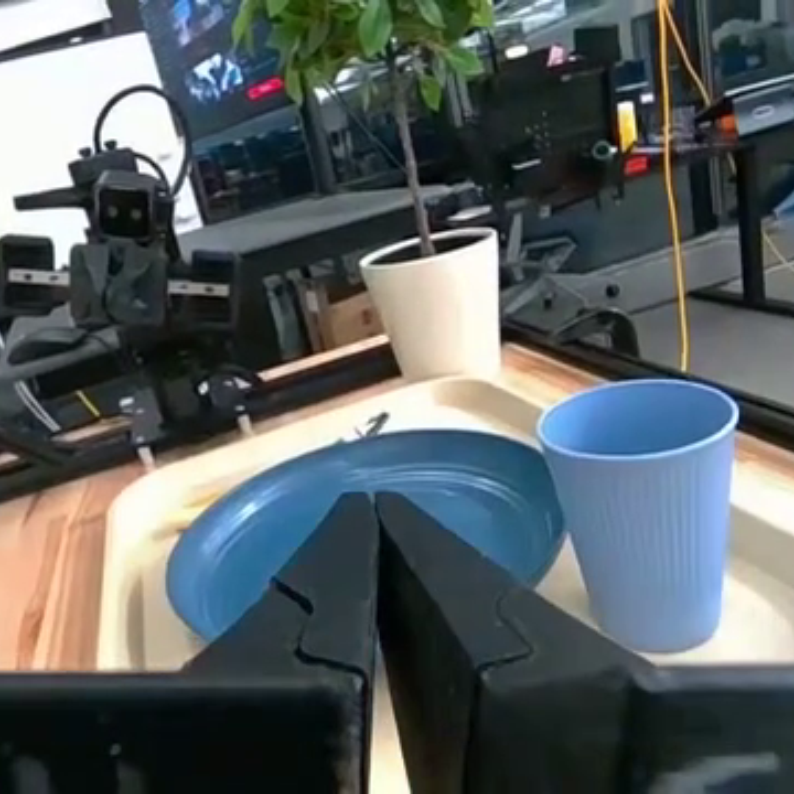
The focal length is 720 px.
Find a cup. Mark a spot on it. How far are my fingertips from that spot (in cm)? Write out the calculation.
Where the fingertips would meet: pixel (379, 520), depth ≈ 10.9 cm
Cup: pixel (651, 519), depth ≈ 28.6 cm
Forward = object depth - fingertip depth = 28.6 - 10.9 = 17.7 cm
Right of the fingertips ≈ 12.7 cm
Down from the fingertips ≈ 3.0 cm
Straight-line distance = √(forward² + right² + down²) = √(17.7² + 12.7² + 3.0²) = 22.0 cm
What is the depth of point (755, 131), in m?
2.58
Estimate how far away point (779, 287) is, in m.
3.23
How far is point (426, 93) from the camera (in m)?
0.62
